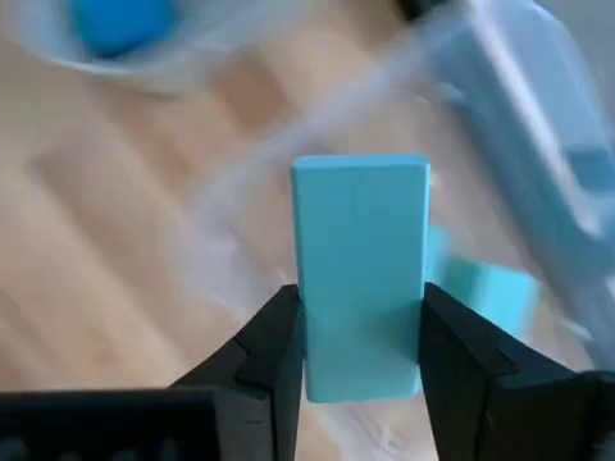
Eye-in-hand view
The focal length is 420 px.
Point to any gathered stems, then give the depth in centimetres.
No gathered stems in view.

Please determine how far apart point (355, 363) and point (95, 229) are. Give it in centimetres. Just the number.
15.0

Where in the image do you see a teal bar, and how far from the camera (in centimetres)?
(359, 277), 9.1 cm

